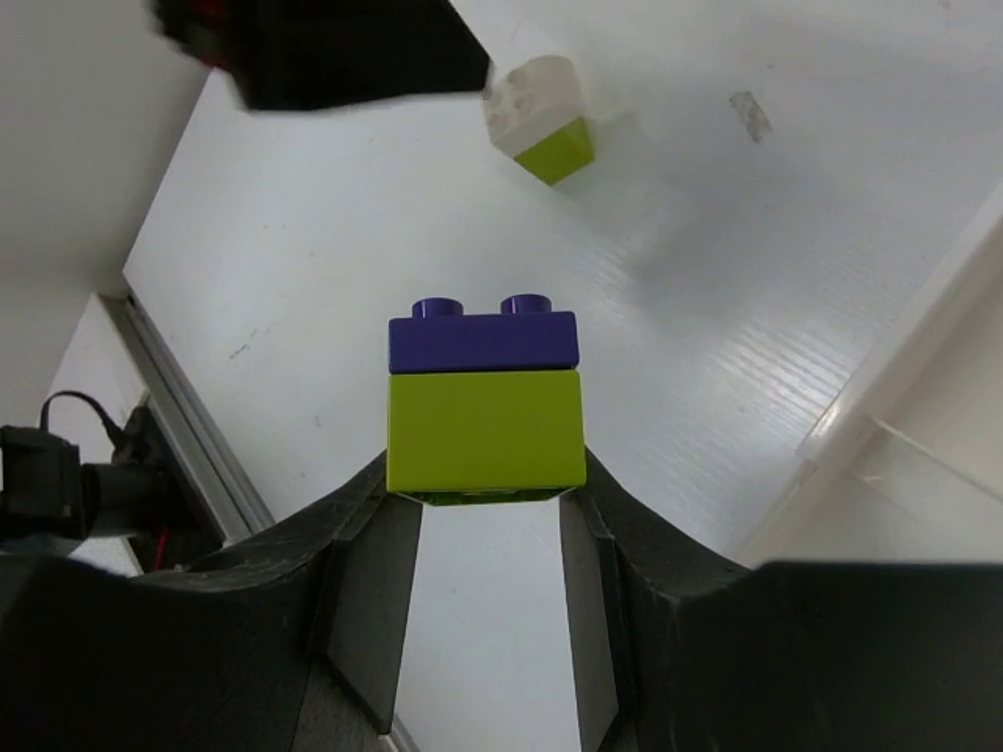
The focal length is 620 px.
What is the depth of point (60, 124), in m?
0.581
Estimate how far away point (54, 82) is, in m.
0.561
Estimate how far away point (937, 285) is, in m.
0.234
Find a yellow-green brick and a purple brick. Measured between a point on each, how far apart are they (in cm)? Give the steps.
Yellow-green brick: at (486, 431), depth ~ 9.9 cm
Purple brick: at (483, 336), depth ~ 10.3 cm
Offset in the image plane ~ 1.6 cm
Depth offset = 10.3 - 9.9 = 0.4 cm
Distance = sqrt(offset in the image plane**2 + depth offset**2) = sqrt(1.6**2 + 0.4**2) = 1.6 cm
